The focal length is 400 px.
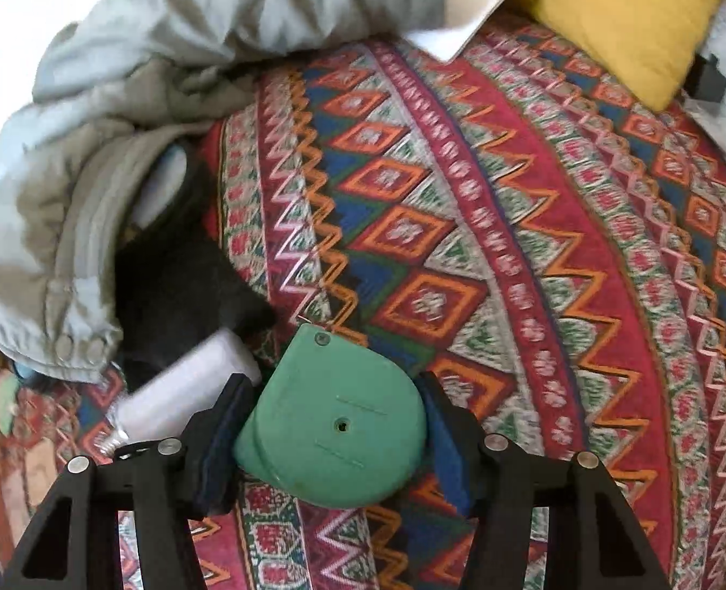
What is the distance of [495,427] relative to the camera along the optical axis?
0.460 ft

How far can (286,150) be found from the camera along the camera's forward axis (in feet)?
0.781

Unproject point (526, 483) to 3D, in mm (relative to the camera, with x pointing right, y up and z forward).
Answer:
(30, -34, 61)

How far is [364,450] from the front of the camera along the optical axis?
0.085m

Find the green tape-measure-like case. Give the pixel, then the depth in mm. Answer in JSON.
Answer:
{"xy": [335, 426], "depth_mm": 87}

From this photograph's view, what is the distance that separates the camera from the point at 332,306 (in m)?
0.180

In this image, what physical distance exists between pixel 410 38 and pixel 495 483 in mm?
322

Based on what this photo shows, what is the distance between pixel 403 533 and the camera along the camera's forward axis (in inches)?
5.13

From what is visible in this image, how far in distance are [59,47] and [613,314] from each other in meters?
0.502

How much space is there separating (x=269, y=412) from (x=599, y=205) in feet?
0.584

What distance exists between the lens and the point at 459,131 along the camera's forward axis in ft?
0.688

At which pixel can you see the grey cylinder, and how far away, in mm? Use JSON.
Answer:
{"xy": [189, 388], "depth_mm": 144}

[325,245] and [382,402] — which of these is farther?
[325,245]

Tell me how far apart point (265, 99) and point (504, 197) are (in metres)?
0.202

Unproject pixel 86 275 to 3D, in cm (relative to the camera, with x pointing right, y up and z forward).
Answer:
(-16.1, 1.3, 18.9)

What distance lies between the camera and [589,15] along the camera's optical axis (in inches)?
8.52

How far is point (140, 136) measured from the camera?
0.219 metres

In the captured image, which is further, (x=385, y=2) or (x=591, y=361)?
(x=385, y=2)

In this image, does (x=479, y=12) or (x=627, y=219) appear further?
(x=479, y=12)
